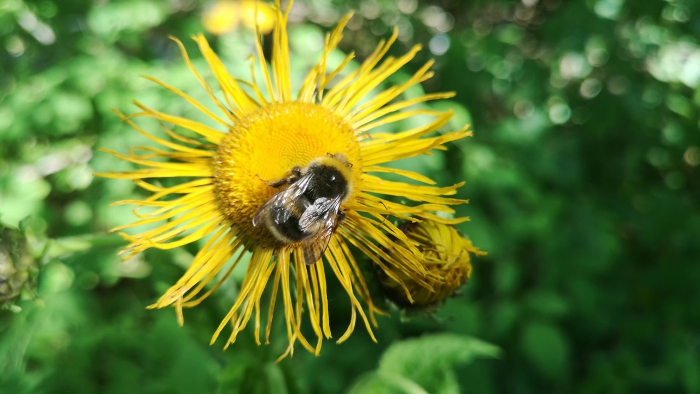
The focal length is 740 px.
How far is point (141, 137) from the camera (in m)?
0.16
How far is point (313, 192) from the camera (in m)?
0.12
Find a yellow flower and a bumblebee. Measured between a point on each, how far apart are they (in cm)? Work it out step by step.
Yellow flower: pixel (435, 263), depth ~ 11.1 cm
Bumblebee: pixel (309, 206), depth ~ 11.4 cm
Difference across the image ~ 2.1 cm
Depth difference = 11.4 - 11.1 = 0.3 cm
Straight-line distance = sqrt(difference across the image**2 + depth difference**2) = sqrt(2.1**2 + 0.3**2) = 2.1 cm
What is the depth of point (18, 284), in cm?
11.9
